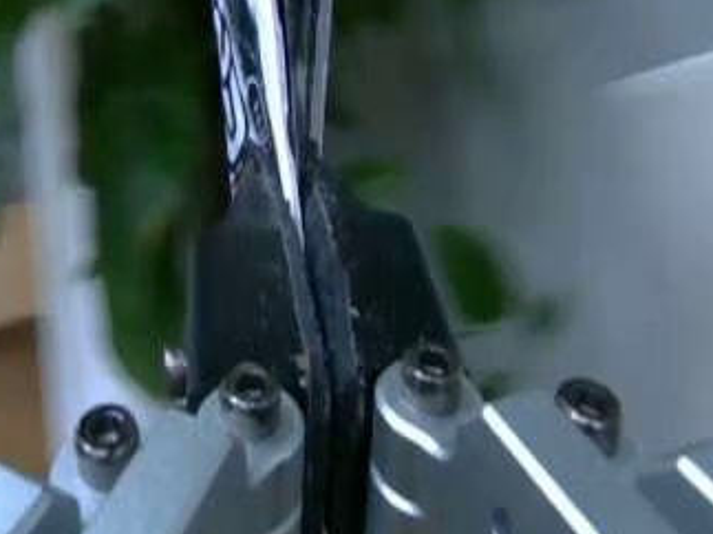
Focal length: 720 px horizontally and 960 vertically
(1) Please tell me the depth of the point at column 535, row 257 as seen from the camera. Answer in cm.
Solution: 107.8
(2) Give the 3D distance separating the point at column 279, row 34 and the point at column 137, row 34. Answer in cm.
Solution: 59.4
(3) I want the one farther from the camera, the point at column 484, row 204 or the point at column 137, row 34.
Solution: point at column 484, row 204
